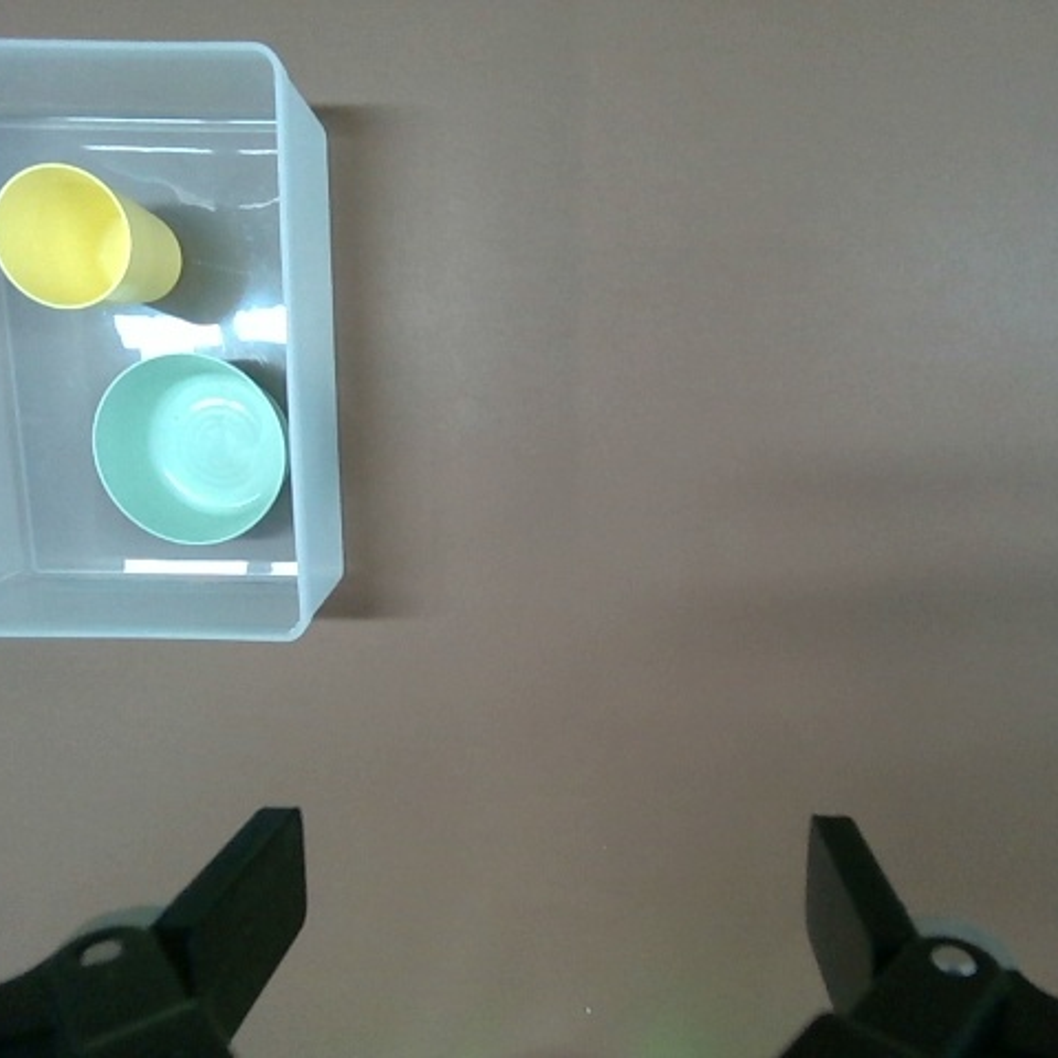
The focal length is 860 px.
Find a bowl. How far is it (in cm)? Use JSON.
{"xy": [186, 448], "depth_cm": 57.0}
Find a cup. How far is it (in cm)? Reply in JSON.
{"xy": [67, 234], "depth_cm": 51.5}
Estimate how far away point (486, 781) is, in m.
0.618
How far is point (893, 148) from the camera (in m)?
0.542
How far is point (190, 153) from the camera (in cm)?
54.0
